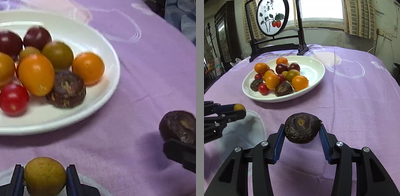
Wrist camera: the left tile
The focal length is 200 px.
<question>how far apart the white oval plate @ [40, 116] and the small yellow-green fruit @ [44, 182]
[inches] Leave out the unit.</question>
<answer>3.8</answer>
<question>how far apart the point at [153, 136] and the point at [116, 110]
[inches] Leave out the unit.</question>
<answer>2.1</answer>
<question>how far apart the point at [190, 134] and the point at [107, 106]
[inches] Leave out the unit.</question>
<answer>4.2</answer>
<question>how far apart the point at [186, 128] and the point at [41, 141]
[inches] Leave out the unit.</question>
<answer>5.4</answer>
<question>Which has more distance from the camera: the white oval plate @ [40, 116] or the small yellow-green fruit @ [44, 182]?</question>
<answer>white oval plate</answer>
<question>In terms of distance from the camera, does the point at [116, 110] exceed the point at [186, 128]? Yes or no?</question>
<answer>Yes.</answer>
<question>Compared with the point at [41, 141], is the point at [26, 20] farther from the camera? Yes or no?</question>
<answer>Yes.</answer>
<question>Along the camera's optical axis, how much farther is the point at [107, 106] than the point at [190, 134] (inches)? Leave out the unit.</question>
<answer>3.0</answer>
